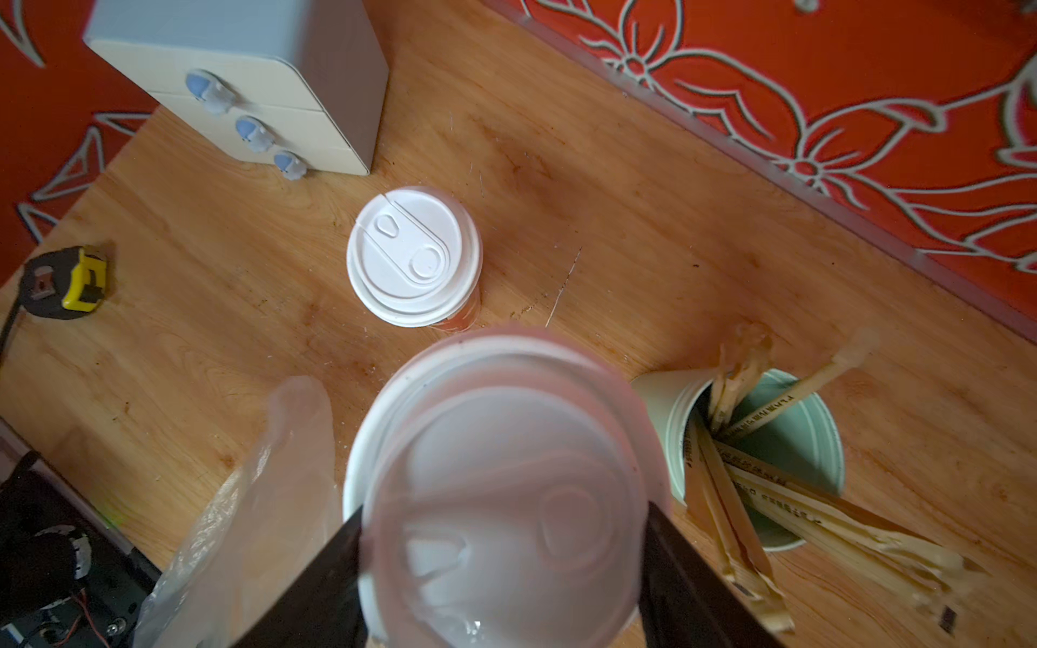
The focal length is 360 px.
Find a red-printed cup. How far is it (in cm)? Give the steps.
Location: (416, 244)
Opposite edges: (346, 257), (481, 260)
Span in the image = sqrt((481 - 346)^2 + (260 - 257)^2) = 135 px
Real span: about 8.6 cm
Distance = focal length * real span / span in the image = 360 * 8.6 / 135 = 22.9 cm
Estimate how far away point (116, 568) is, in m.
0.369
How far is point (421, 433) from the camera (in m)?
0.086
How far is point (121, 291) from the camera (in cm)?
42.5
